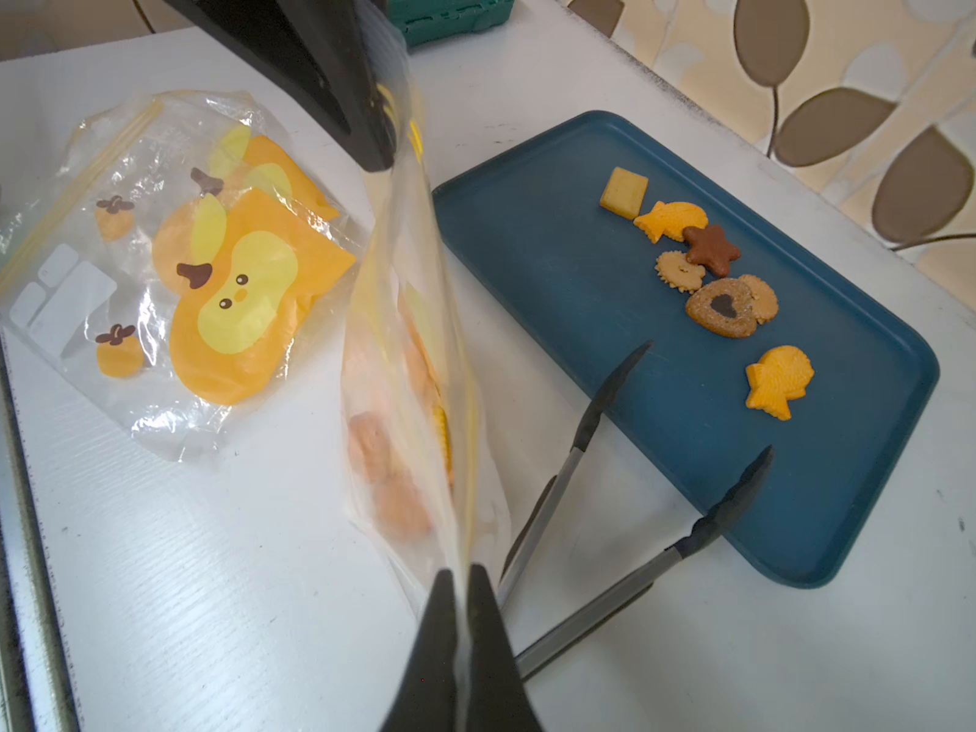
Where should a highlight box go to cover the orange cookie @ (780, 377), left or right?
right
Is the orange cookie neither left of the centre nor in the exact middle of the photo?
yes
